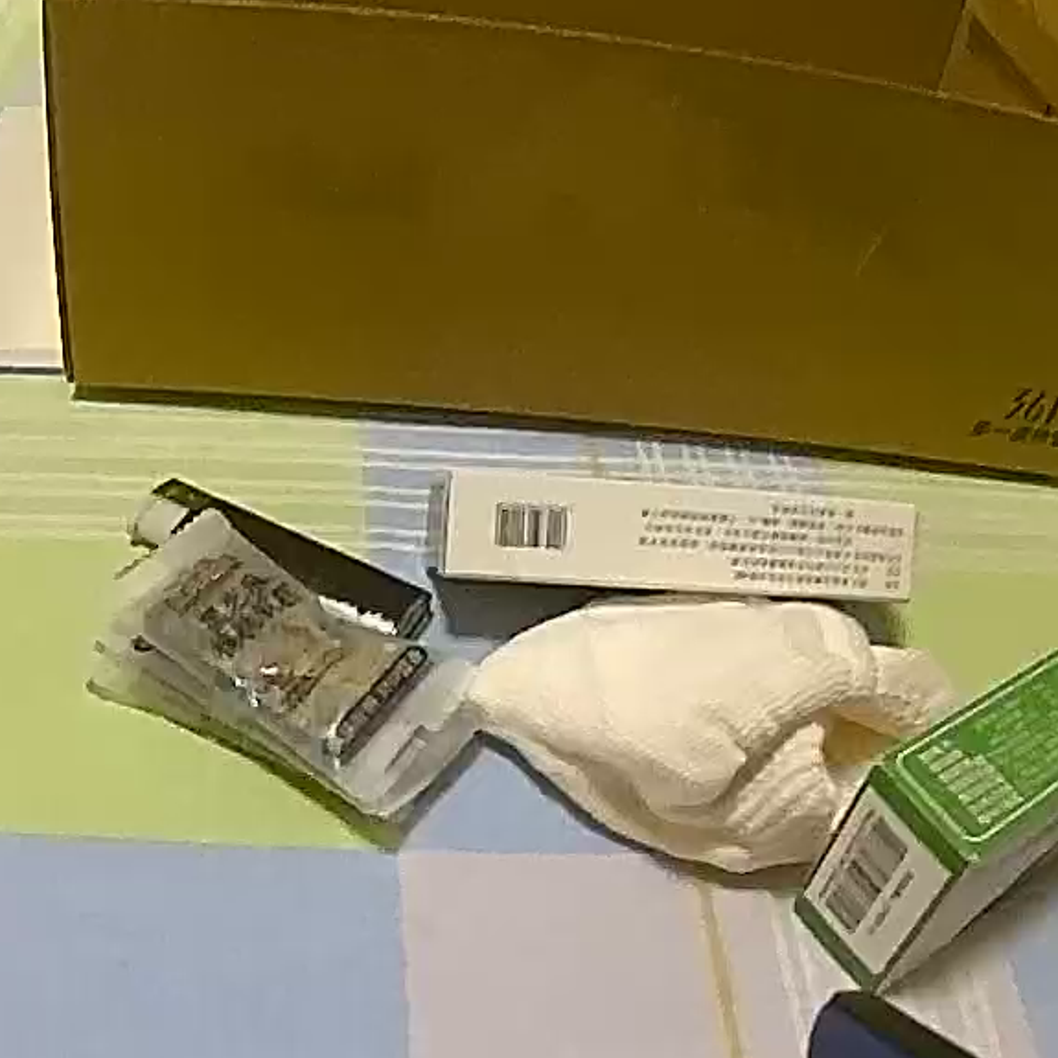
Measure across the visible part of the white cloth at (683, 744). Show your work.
Real size: about 6.1 cm
Edges: (635, 839), (758, 600)
Size in the image = sqrt((758 - 635)^2 + (839 - 600)^2) = 269 px
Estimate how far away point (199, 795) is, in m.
0.314
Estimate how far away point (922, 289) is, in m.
0.365
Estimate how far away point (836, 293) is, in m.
0.368
